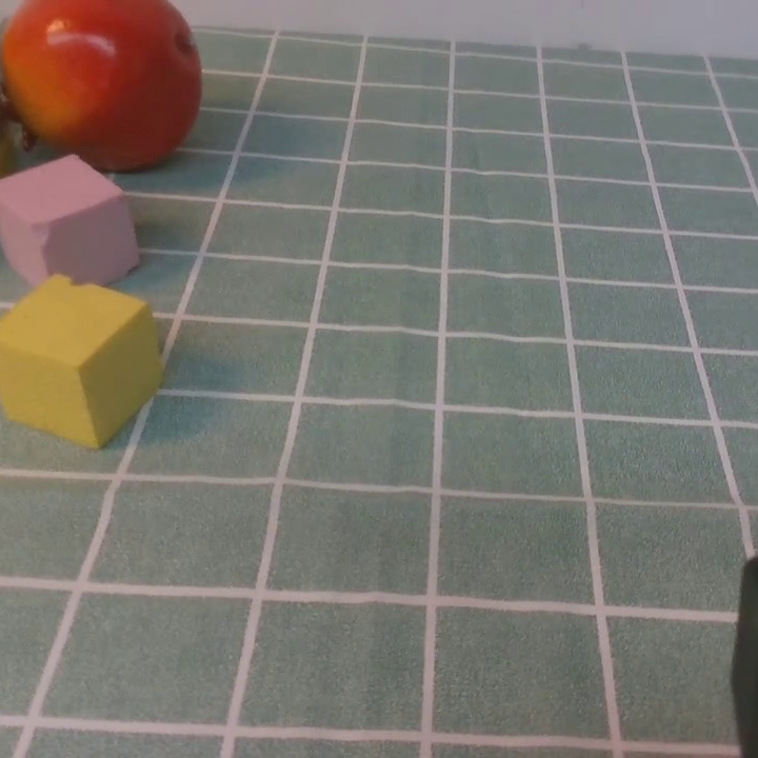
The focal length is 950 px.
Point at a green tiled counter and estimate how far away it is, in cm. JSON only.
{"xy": [579, 315], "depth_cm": 36.8}
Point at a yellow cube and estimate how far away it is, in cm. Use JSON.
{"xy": [73, 359], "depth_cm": 27.8}
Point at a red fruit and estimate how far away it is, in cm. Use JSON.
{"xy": [99, 78], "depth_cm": 37.1}
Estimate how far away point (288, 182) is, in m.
0.424
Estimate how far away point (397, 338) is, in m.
0.350
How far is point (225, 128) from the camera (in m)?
0.452
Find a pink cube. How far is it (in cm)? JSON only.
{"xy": [60, 220], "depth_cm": 33.2}
